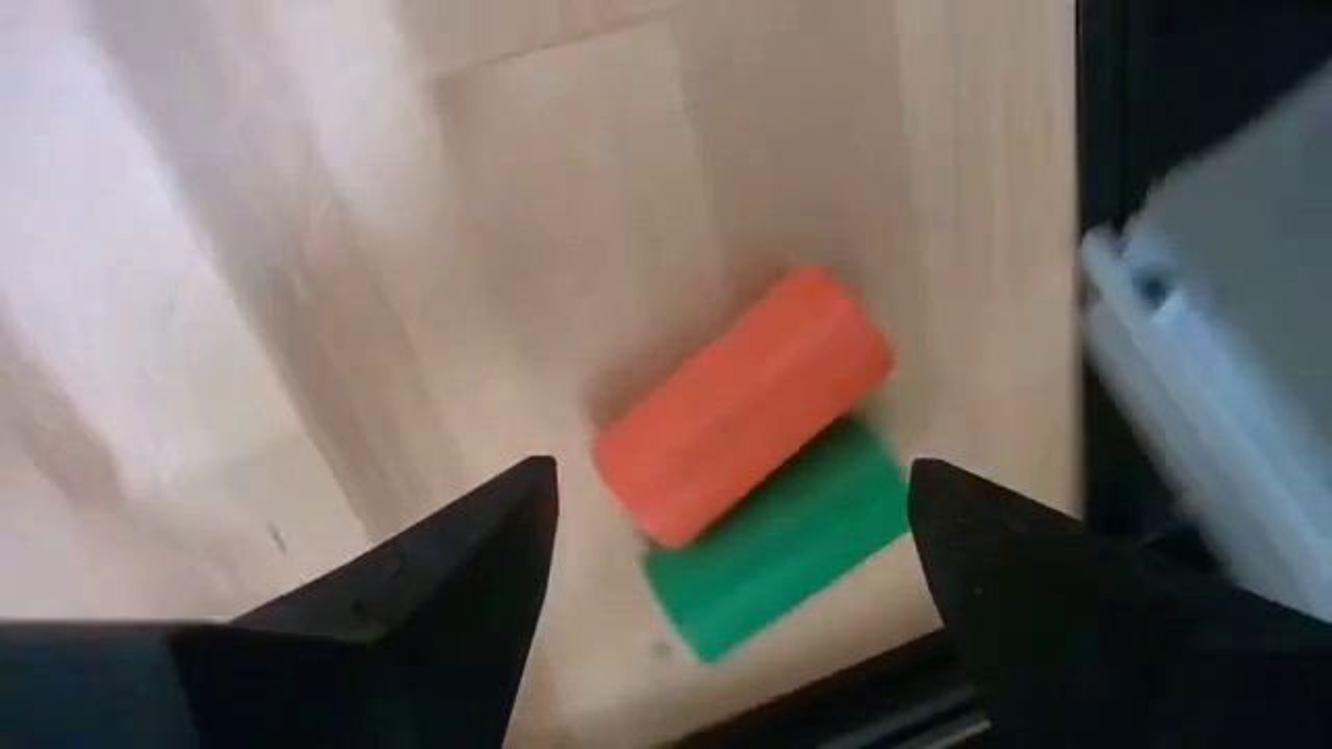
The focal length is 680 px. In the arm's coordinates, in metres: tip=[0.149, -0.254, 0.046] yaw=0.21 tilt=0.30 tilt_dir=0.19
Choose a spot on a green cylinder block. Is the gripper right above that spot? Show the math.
Green cylinder block: at (781, 541)
Where the gripper would land: (696, 452)
Error right in the image ≈ 0.021 m
Error up in the image ≈ -0.026 m
Image right, in the arm's axes = (cos(yaw), sin(yaw)) = (cos(0.21), sin(0.21)) = (0.978, 0.208)
Image up, in the arm's axes = (-sin(yaw), cos(yaw)) = (-0.208, 0.978)
Move = error right × image right + error up × image up = 0.021 × (0.978, 0.208) + (-0.026) × (-0.208, 0.978) = (0.026, -0.021) m
Target = tip + move = (0.149, -0.254) + (0.026, -0.021) = (0.175, -0.275) m
Distance to move = √(0.026² + (-0.021)²) = 0.033 m
Lined up (within 0.02 m)? 0.033 ≥ 0.02, so no
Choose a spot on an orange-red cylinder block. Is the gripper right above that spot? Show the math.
Orange-red cylinder block: at (744, 406)
Where the gripper would land: (696, 452)
Error right in the image ≈ 0.010 m
Error up in the image ≈ 0.008 m
Image right, in the arm's axes = (cos(yaw), sin(yaw)) = (cos(0.21), sin(0.21)) = (0.978, 0.208)
Image up, in the arm's axes = (-sin(yaw), cos(yaw)) = (-0.208, 0.978)
Move = error right × image right + error up × image up = 0.010 × (0.978, 0.208) + 0.008 × (-0.208, 0.978) = (0.008, 0.010) m
Target = tip + move = (0.149, -0.254) + (0.008, 0.010) = (0.157, -0.244) m
Distance to move = √(0.008² + 0.010²) = 0.013 m
Lined up (within 0.02 m)? 0.013 < 0.02, so yes
